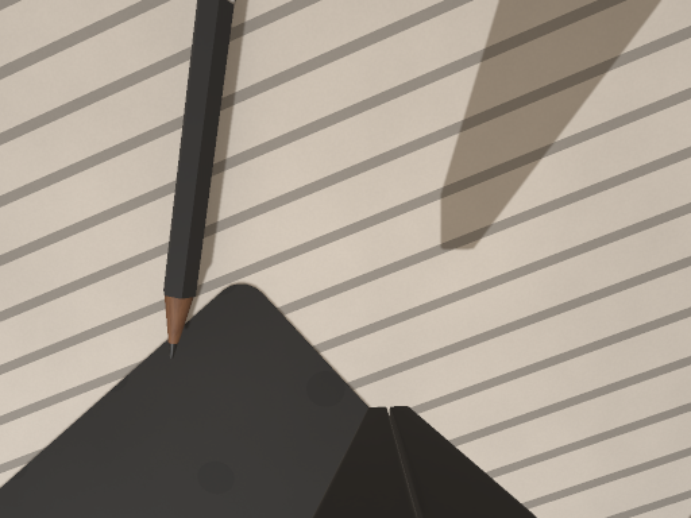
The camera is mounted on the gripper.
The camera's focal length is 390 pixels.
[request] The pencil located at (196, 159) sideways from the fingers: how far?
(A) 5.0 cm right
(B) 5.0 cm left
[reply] (B)
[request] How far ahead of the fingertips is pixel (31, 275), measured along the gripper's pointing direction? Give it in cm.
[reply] 3.1 cm.
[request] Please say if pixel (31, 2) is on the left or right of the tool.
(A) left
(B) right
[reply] (A)
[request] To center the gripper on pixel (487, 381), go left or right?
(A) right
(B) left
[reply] (A)
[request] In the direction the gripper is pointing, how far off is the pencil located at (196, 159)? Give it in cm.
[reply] 2.0 cm.
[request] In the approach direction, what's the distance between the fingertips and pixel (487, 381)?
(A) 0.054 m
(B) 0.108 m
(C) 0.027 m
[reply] (C)
